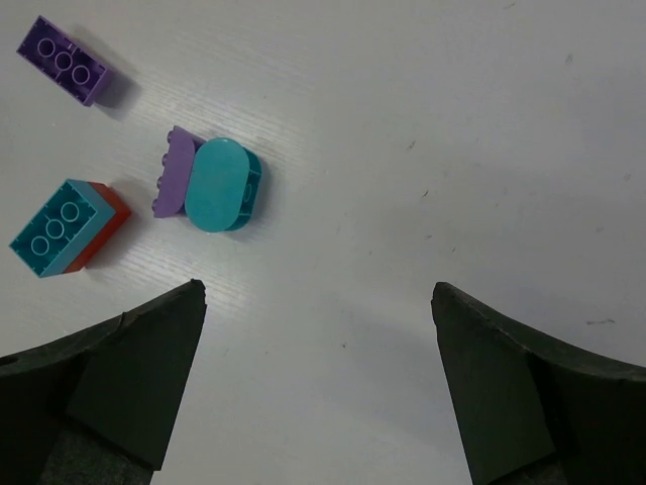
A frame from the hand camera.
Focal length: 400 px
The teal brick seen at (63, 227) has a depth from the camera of 10.3 inches.
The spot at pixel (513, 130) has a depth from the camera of 10.7 inches.
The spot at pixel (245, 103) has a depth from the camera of 11.3 inches.
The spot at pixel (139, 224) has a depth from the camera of 11.8 inches.
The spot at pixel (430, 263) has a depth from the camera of 11.1 inches.
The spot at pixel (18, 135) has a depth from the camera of 12.0 inches.
